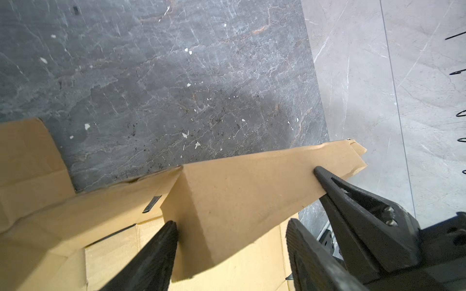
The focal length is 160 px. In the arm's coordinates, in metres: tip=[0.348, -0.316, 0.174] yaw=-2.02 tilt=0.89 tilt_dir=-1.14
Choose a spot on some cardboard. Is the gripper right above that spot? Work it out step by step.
Cardboard: pixel (227, 199)
Going straight down, the gripper lands at: (231, 232)
Error right in the picture ~ -0.005 m
Error up in the picture ~ 0.018 m
Picture right, in the arm's axes = (cos(yaw), sin(yaw)) = (cos(-2.02), sin(-2.02)) = (-0.434, -0.901)
Picture up, in the arm's axes = (-sin(yaw), cos(yaw)) = (0.901, -0.434)
Move = error right * picture right + error up * picture up = -0.005 * (-0.434, -0.901) + 0.018 * (0.901, -0.434) = (0.018, -0.003) m
Goal = tip + move = (0.348, -0.316) + (0.018, -0.003) = (0.366, -0.319) m
Length of the move = sqrt(0.018**2 + (-0.003)**2) = 0.018 m
Lined up (within 0.02 m)? 0.018 < 0.02, so yes
